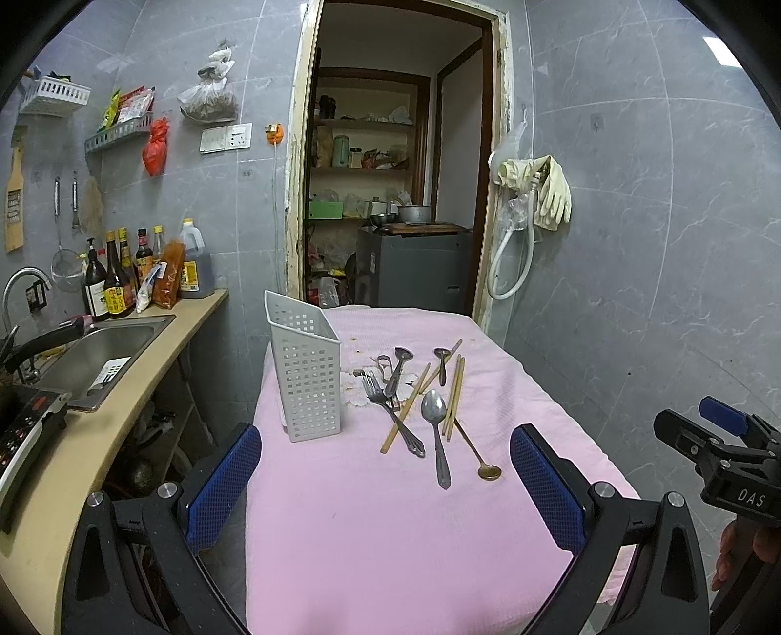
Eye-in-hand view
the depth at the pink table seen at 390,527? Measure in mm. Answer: I'd say 261 millimeters.
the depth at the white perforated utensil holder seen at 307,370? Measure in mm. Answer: I'd say 320 millimeters.
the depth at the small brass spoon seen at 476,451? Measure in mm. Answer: I'd say 360 millimeters.
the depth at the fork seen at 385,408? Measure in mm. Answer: I'd say 432 millimeters.
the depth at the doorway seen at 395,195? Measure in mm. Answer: I'd say 2064 millimeters.
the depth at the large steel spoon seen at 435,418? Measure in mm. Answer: I'd say 411 millimeters.
